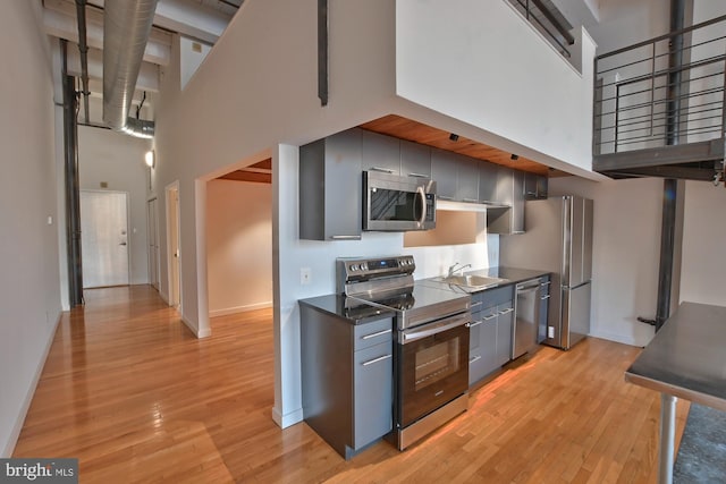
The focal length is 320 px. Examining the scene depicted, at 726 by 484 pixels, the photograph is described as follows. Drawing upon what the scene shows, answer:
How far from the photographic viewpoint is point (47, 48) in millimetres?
4277

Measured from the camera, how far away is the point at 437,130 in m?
2.34

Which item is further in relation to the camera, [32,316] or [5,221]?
[32,316]

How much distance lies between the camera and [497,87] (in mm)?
2014

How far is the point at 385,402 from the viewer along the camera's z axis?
2.04 meters

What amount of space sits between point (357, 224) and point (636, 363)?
64.5 inches

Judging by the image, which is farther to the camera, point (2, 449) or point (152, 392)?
point (152, 392)

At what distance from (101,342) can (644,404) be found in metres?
5.59

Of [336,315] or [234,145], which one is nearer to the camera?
[336,315]

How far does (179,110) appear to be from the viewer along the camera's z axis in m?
4.46

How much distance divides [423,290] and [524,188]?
7.25 feet

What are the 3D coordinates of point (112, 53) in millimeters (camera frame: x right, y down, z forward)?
(-2360, -1777, 3059)

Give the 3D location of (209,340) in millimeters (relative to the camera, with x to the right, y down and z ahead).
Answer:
(-1891, 1214, 3988)

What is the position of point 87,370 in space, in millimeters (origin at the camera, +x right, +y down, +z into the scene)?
(-2725, 1270, 3211)

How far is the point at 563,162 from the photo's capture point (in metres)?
2.93

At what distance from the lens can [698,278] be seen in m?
3.31

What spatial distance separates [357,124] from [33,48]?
4064 millimetres

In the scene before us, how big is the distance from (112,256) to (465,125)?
8434mm

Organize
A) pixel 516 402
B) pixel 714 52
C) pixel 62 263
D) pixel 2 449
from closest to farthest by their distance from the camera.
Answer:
pixel 2 449 < pixel 516 402 < pixel 714 52 < pixel 62 263

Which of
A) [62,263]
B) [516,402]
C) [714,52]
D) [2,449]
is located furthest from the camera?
[62,263]

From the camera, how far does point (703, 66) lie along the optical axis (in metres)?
3.21

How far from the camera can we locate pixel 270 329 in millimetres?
4434

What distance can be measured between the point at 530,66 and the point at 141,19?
2953 millimetres
